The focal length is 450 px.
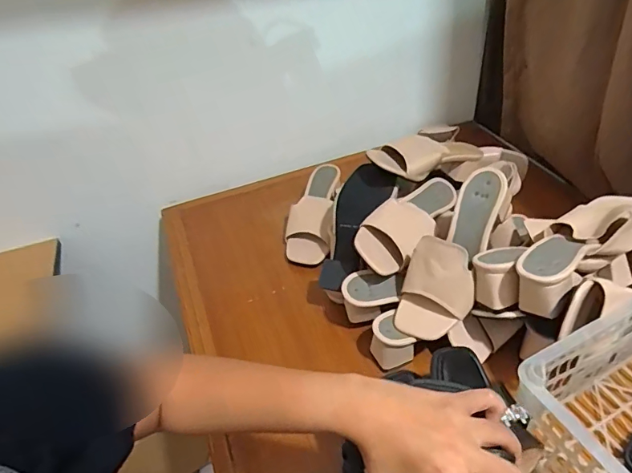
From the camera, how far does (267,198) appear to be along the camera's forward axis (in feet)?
3.17

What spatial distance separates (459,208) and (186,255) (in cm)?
53.8

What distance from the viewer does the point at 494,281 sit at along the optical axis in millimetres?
524

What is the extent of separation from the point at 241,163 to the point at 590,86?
2.354ft

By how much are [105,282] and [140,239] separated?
0.459ft

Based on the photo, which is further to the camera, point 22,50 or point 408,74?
point 408,74

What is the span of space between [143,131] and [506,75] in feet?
2.60

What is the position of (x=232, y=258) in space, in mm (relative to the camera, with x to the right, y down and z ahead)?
(-157, 43, 853)

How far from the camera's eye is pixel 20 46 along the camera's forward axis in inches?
27.89

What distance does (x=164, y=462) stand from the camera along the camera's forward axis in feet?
3.67

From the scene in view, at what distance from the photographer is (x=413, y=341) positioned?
578 mm

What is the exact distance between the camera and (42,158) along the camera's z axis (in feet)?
2.89

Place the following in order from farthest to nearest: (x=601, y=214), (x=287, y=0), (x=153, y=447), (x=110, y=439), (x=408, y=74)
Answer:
(x=153, y=447) > (x=408, y=74) > (x=287, y=0) > (x=601, y=214) > (x=110, y=439)

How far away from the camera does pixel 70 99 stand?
31.88 inches

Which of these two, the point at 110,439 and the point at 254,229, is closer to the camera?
the point at 110,439

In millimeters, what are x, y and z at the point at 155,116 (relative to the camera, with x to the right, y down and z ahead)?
(-307, -228, 884)

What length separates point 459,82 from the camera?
1.06 metres

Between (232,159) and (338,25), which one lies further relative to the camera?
(232,159)

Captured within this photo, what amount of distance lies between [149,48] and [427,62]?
1.939 feet

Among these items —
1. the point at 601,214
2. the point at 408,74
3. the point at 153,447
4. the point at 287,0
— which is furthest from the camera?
the point at 153,447

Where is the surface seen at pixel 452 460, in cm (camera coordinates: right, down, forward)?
(9.1, 14.9, 28.9)

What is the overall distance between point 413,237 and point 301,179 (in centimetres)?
43.5

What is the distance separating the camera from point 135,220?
100.7 cm
